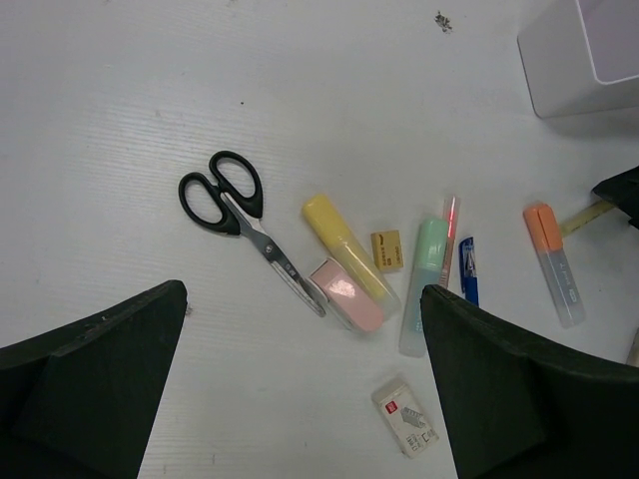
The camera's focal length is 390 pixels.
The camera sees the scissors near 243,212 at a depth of 0.31 m.
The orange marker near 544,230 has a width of 0.02 m.
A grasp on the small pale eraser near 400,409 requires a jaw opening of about 0.03 m.
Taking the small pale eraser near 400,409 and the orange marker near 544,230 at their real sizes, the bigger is the orange marker.
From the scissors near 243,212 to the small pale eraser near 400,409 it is 0.20 m.
